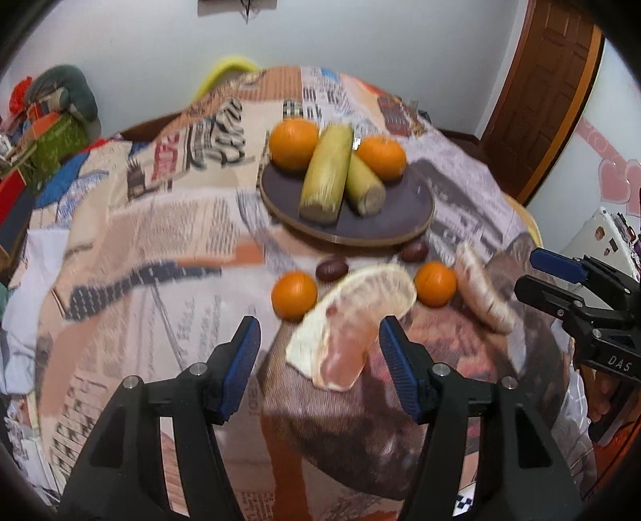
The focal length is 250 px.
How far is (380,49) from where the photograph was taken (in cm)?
109.1

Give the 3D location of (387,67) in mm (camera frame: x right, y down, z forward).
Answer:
(428, -1245, 1206)

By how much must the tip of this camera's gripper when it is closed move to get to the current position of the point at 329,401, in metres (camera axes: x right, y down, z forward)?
(0.005, 0.055, 0.006)

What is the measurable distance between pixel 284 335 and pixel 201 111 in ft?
1.848

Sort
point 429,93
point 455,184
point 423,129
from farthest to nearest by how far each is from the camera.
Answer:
point 429,93
point 423,129
point 455,184

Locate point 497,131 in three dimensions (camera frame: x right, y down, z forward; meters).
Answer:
(1.571, -1.130, 1.559)

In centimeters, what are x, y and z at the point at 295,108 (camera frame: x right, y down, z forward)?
(-5.2, -30.6, 43.7)

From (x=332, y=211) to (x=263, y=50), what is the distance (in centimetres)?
136.4

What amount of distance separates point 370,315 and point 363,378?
1.78 inches

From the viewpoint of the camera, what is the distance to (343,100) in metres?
0.493

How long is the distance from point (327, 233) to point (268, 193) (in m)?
0.078

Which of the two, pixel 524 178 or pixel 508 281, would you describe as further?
pixel 524 178

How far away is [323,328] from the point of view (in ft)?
0.509

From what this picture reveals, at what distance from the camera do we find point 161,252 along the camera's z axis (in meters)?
0.184

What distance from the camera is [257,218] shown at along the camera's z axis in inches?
9.03

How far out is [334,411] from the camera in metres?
0.132

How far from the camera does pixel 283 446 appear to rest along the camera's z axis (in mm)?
114

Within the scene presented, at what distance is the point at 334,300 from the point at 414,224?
123mm

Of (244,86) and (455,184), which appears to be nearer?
(455,184)

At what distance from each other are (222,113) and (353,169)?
12.00 inches

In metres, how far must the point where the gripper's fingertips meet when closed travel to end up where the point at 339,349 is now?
0.035

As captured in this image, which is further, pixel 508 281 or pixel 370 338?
pixel 508 281

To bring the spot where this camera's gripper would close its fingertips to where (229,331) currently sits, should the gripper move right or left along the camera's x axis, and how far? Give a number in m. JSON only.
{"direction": "left", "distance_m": 0.063}

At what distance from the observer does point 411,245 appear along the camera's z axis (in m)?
0.214

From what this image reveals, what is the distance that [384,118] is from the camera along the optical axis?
45.0 centimetres

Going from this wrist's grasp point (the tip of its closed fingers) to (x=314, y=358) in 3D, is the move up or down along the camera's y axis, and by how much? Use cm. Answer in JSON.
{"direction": "down", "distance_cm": 2.9}

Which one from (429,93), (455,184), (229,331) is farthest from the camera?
(429,93)
